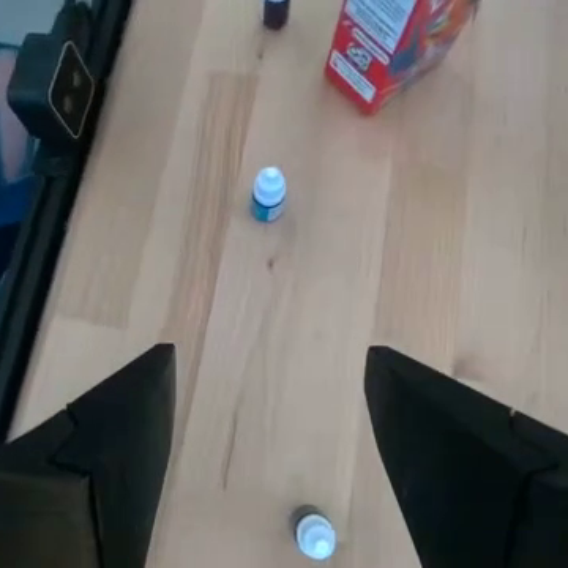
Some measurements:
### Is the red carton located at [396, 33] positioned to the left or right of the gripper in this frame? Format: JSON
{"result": "right"}

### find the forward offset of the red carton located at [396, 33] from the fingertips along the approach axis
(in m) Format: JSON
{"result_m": 0.19}

